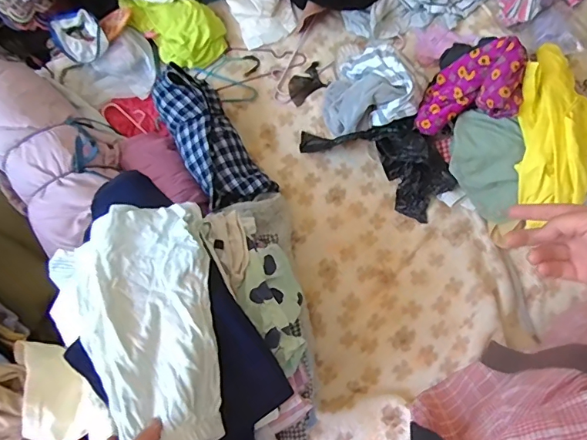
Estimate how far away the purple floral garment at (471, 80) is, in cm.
76.5
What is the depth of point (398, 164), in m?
0.799
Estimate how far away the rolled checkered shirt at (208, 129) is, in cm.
80.0
